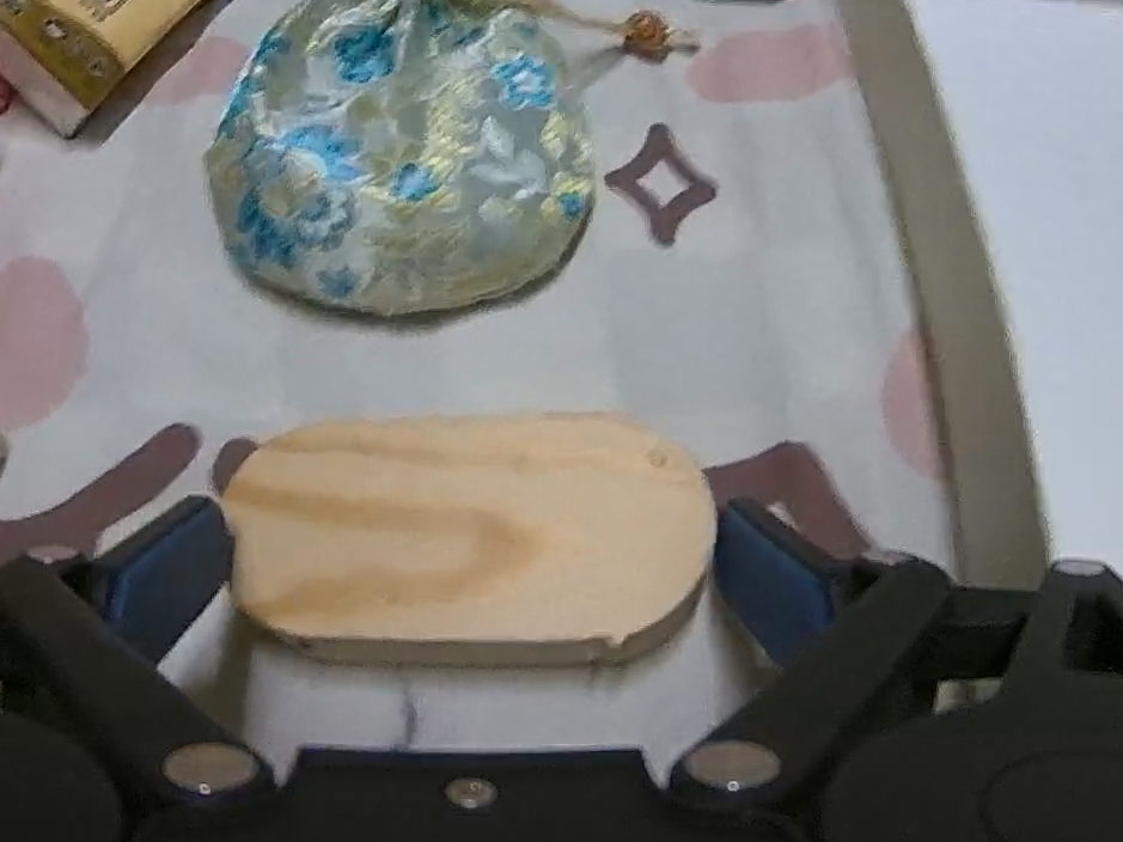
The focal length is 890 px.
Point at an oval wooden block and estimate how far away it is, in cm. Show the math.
Pixel: (415, 538)
Edges: (467, 418), (471, 663)
Size in pixels = √((471 − 467)² + (663 − 418)²) = 245 px
True size ≈ 4.5 cm
Depth = focal length × true size / size in pixels = 890 × 4.5 / 245 = 16.3 cm
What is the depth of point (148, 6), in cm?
23.5
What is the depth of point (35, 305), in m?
0.205
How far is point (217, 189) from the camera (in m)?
0.203
